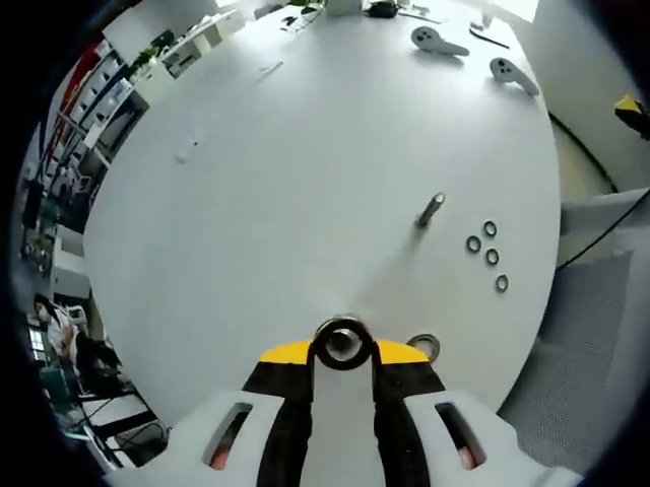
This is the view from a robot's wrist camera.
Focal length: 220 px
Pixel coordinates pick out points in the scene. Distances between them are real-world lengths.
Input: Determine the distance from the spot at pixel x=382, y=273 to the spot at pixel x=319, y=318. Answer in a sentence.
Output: My estimate is 2.9 inches.
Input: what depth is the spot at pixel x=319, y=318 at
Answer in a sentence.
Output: It's 7.7 inches away.
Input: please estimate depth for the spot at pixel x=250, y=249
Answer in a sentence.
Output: It's roughly 8.7 inches from the lens.
